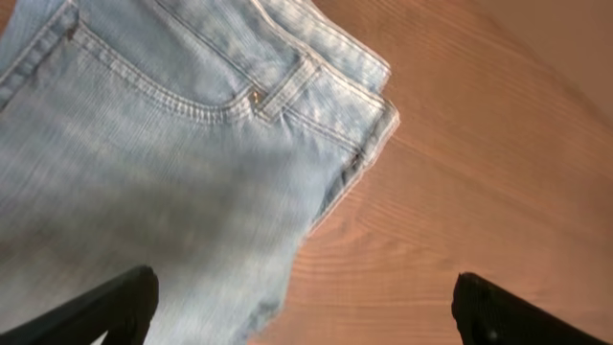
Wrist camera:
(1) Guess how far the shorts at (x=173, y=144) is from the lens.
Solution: About 0.217 m
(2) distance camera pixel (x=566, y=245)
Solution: About 0.412 m
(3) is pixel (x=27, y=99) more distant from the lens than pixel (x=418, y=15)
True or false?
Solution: False
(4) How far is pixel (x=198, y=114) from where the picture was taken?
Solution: About 0.220 m
